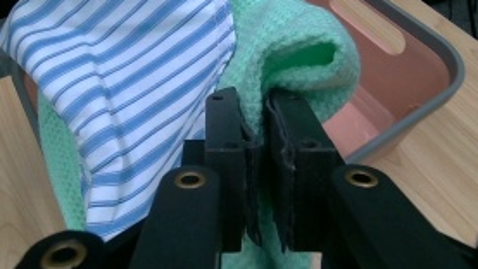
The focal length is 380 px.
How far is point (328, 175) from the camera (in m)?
0.07
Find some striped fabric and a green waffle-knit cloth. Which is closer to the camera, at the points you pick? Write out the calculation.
Striped fabric: at (118, 37), depth ≈ 15.5 cm
Green waffle-knit cloth: at (295, 54), depth ≈ 10.3 cm
Depths: 10.3 < 15.5
Answer: green waffle-knit cloth
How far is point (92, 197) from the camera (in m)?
0.12
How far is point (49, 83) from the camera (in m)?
0.14
